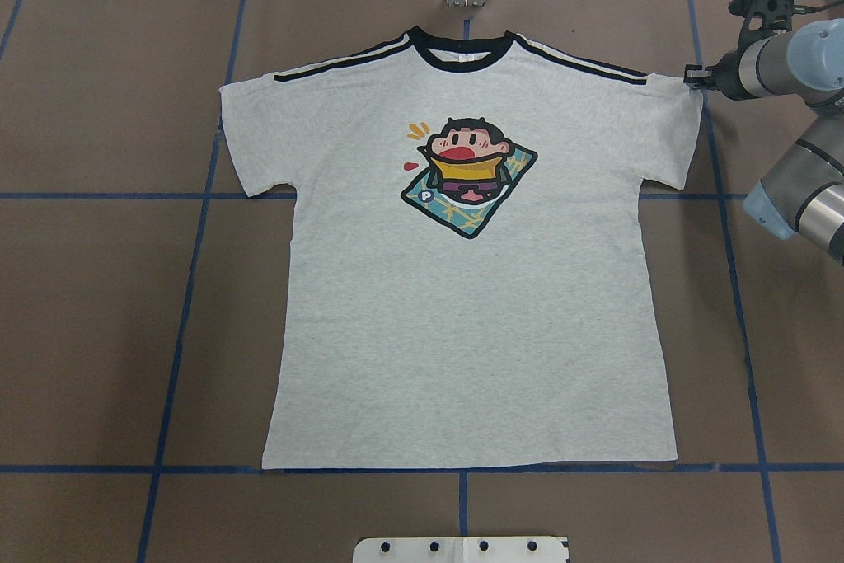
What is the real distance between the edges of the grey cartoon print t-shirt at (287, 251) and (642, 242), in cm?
53.0
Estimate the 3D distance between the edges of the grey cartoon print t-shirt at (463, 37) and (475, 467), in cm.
69.9
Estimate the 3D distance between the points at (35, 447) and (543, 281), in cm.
71.8
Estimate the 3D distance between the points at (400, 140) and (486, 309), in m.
0.32
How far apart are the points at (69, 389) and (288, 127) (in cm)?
48.8
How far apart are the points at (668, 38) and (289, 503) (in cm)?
95.2
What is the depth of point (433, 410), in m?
0.78
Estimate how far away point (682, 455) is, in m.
0.77
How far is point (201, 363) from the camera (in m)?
0.80
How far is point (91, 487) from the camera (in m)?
0.74
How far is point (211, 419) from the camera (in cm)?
77.0
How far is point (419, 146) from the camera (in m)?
0.93
